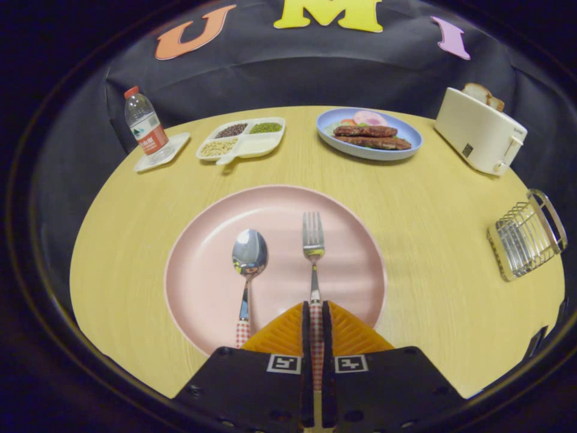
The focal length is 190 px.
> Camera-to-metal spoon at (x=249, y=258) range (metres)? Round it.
0.17
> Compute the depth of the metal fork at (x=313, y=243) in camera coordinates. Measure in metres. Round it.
0.18
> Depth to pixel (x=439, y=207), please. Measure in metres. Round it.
0.20
